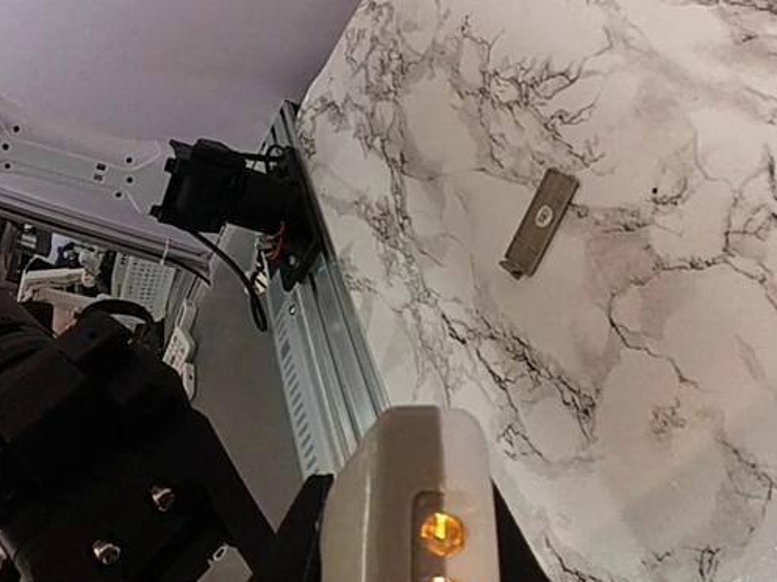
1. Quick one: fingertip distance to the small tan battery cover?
Looks like 20.6 cm.
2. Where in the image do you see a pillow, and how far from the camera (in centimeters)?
I can't find the pillow in this picture.
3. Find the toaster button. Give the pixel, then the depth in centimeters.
I don't see the toaster button anywhere in the frame.
